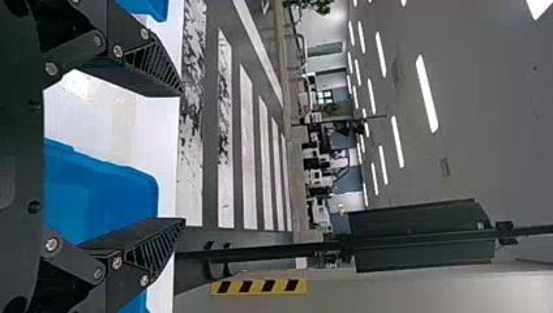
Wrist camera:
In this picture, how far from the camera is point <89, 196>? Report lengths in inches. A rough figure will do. 16
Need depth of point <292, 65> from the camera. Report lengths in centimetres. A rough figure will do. 757
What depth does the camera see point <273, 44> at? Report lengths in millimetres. 6558
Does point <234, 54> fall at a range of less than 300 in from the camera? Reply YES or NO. YES.
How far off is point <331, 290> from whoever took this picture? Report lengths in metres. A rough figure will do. 2.08
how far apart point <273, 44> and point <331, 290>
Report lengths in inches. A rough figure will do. 226
